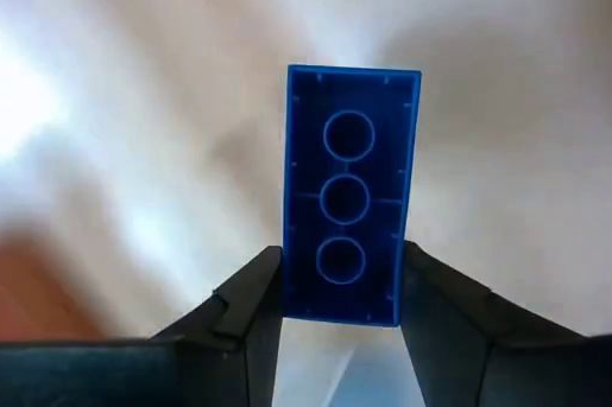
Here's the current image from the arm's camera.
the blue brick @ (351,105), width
0.030 m
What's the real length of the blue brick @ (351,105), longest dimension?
0.063 m
